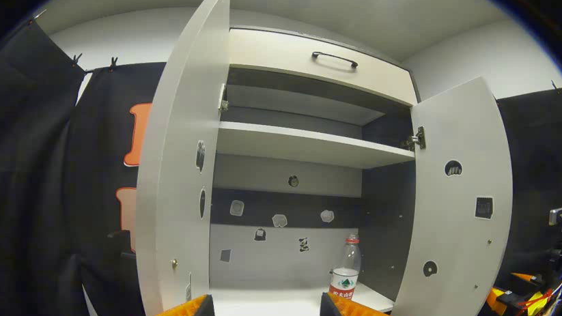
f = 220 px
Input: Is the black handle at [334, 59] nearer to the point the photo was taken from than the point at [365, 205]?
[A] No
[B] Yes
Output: B
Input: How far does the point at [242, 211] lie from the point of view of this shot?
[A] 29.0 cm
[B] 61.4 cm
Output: B
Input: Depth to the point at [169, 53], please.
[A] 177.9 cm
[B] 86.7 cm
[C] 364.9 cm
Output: B
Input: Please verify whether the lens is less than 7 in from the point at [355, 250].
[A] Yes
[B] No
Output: B
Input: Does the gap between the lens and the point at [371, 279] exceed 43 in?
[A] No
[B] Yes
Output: A
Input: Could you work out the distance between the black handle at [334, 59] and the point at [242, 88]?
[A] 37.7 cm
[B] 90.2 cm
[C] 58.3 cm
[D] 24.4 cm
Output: D
